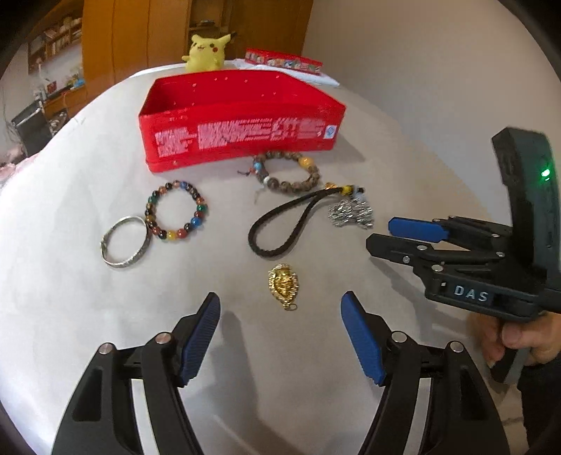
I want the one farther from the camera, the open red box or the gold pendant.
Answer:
open red box
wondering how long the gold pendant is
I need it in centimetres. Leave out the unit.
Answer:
3.2
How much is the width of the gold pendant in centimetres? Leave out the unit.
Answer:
2.0
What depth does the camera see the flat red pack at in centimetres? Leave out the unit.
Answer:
56.3
